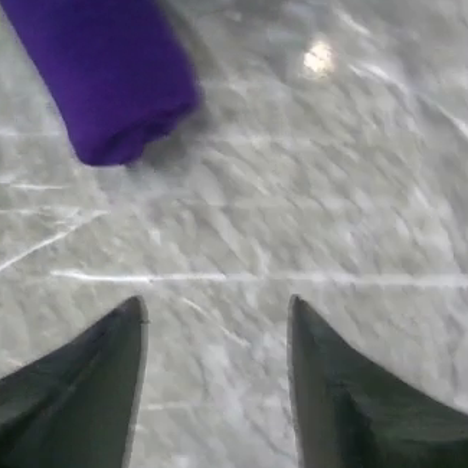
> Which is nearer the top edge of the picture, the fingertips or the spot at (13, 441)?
The fingertips
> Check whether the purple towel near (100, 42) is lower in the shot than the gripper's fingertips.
No
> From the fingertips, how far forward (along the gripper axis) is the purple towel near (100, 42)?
Around 14.8 cm
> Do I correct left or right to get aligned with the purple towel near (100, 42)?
Left
